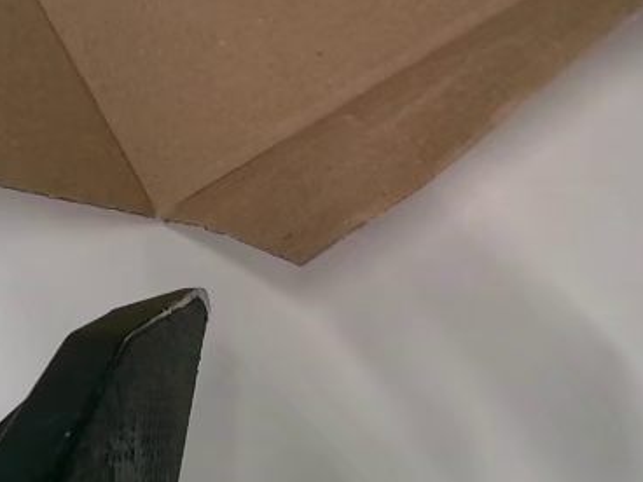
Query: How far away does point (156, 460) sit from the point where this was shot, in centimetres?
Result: Point (156, 460) sits about 8 centimetres away.
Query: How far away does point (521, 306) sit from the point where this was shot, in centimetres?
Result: Point (521, 306) sits about 12 centimetres away.
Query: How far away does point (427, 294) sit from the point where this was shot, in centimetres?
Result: Point (427, 294) sits about 13 centimetres away.
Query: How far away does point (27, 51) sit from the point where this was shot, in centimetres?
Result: Point (27, 51) sits about 14 centimetres away.
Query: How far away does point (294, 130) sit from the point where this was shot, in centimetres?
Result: Point (294, 130) sits about 13 centimetres away.
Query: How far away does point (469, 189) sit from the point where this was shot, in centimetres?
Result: Point (469, 189) sits about 13 centimetres away.
